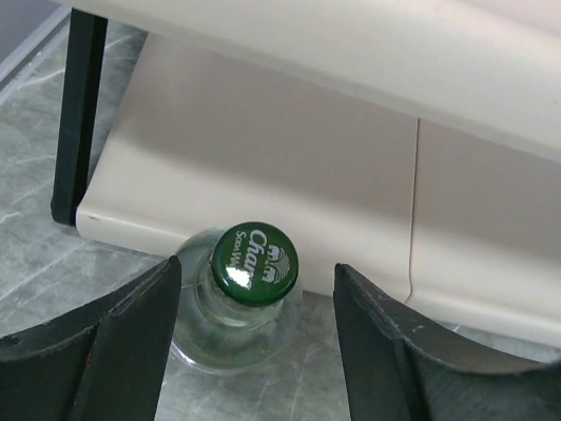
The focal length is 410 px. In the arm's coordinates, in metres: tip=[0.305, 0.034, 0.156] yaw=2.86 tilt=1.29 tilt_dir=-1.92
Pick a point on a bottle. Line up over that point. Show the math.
Bottle: pixel (237, 319)
Where the gripper would land: (256, 271)
Offset right in the picture ≈ -0.006 m
Offset up in the picture ≈ -0.017 m
Picture right, in the arm's axes = (cos(yaw), sin(yaw)) = (cos(2.86), sin(2.86)) = (-0.961, 0.278)
Picture up, in the arm's axes = (-sin(yaw), cos(yaw)) = (-0.278, -0.961)
Move = offset right × picture right + offset up × picture up = -0.006 × (-0.961, 0.278) + (-0.017) × (-0.278, -0.961) = (0.010, 0.015) m
Target = tip + move = (0.305, 0.034) + (0.010, 0.015) = (0.315, 0.049) m
Distance to move = √(0.010² + 0.015²) = 0.018 m
Already lined up (within 0.02 m)? 0.018 < 0.02, so yes
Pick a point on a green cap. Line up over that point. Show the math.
Green cap: pixel (254, 259)
Where the gripper would land: (256, 271)
Offset right in the picture ≈ -0.006 m
Offset up in the picture ≈ -0.003 m
Picture right, in the arm's axes = (cos(yaw), sin(yaw)) = (cos(2.86), sin(2.86)) = (-0.961, 0.278)
Picture up, in the arm's axes = (-sin(yaw), cos(yaw)) = (-0.278, -0.961)
Move = offset right × picture right + offset up × picture up = -0.006 × (-0.961, 0.278) + (-0.003) × (-0.278, -0.961) = (0.007, 0.001) m
Target = tip + move = (0.305, 0.034) + (0.007, 0.001) = (0.312, 0.035) m
Distance to move = √(0.007² + 0.001²) = 0.007 m
Already lined up (within 0.02 m)? 0.007 < 0.02, so yes
